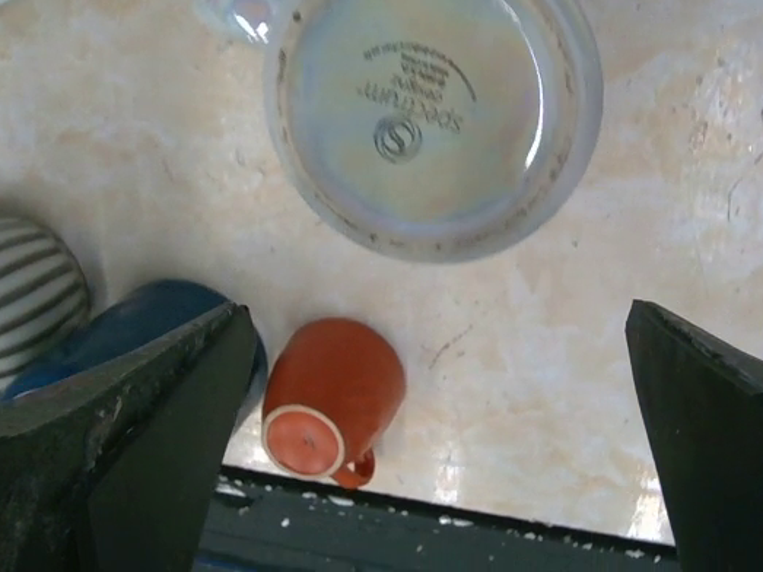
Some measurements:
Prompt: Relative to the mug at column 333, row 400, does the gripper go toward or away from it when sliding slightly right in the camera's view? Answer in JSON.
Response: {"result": "away from"}

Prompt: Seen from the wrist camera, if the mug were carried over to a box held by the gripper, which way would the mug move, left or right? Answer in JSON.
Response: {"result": "right"}

